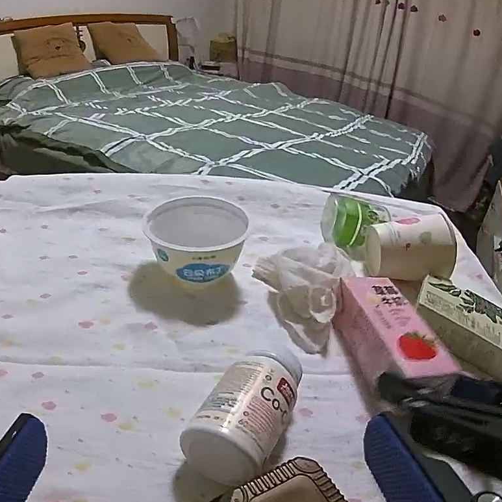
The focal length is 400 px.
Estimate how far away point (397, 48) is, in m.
2.239
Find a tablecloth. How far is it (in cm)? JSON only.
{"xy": [49, 337], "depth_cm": 28.5}
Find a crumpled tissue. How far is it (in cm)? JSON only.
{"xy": [302, 291], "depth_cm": 31.4}
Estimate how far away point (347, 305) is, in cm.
30.3
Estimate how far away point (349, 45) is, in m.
2.449
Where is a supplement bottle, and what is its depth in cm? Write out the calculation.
Pixel: (243, 409)
Edge pixels: (209, 393), (283, 436)
Size in pixels = sqrt((283 - 209)^2 + (436 - 393)^2) = 86 px
True size ≈ 4.6 cm
Depth = focal length * true size / size in pixels = 400 * 4.6 / 86 = 21.4 cm
